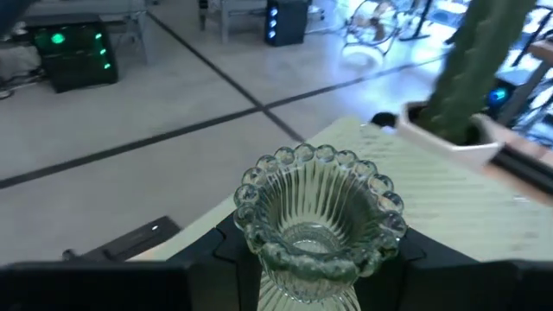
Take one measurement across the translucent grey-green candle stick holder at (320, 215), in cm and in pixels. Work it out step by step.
Physical size ≈ 4.4 cm
Opposite edges: (237, 227), (407, 227)
Apparent size = 407 − 237 = 170 px
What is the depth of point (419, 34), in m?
4.122
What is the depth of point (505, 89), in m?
2.063
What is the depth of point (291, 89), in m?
2.630
